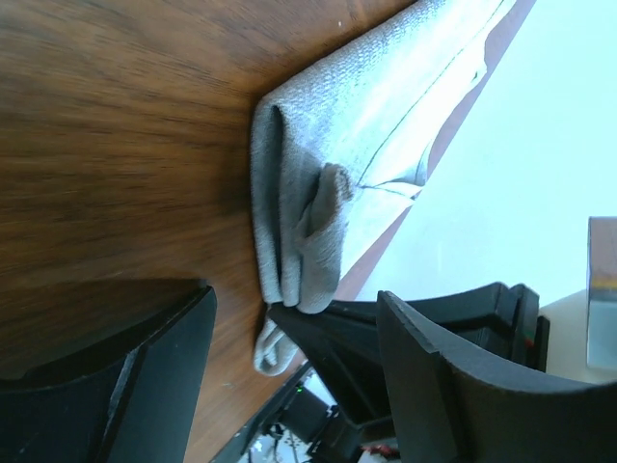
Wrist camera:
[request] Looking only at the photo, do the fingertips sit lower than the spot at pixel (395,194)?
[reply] yes
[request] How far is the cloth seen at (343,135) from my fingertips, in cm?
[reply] 7.4
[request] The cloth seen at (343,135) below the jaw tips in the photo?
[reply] no
